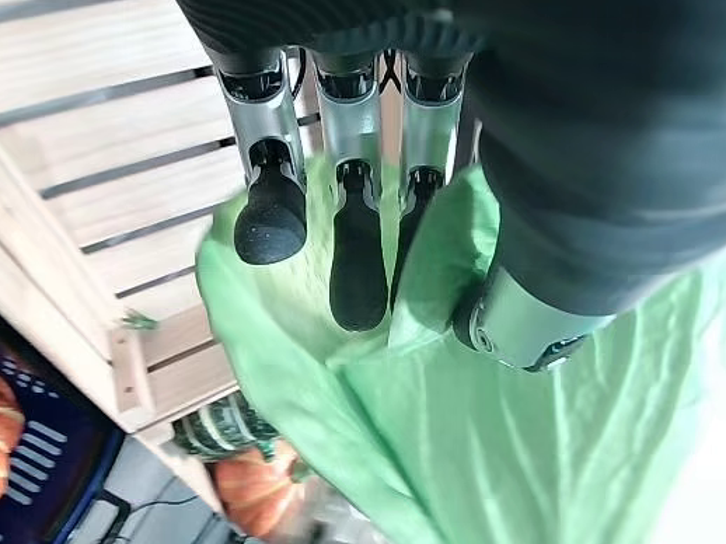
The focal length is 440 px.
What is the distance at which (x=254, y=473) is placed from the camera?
71.5 centimetres

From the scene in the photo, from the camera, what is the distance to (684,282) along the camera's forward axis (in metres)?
0.15

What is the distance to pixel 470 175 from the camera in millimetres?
123

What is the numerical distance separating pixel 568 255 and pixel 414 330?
0.06m

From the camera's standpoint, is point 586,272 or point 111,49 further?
point 111,49

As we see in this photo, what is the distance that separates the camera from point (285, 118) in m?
0.13

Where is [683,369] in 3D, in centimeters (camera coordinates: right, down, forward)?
(10.6, 3.2, 14.0)

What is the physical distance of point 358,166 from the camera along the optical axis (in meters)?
0.15

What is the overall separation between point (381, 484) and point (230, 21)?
0.409ft

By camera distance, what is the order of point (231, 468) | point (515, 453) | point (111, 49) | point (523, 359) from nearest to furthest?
point (523, 359) < point (515, 453) < point (111, 49) < point (231, 468)

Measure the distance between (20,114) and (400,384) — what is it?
37.1cm

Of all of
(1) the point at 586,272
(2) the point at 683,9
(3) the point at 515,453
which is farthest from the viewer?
(3) the point at 515,453

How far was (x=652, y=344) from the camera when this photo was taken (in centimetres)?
14.3

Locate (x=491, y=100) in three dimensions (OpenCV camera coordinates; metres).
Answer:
(0.017, -0.023, 0.058)

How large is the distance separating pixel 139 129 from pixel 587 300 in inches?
17.27

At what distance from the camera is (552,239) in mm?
64

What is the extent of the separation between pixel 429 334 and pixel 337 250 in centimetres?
3.8

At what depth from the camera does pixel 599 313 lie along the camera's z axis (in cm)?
7.7

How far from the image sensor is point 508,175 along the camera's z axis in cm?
6.4

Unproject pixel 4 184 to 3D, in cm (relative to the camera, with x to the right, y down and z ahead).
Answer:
(-27.3, -6.7, 35.7)

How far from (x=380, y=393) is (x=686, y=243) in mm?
92

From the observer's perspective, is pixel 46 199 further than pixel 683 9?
Yes
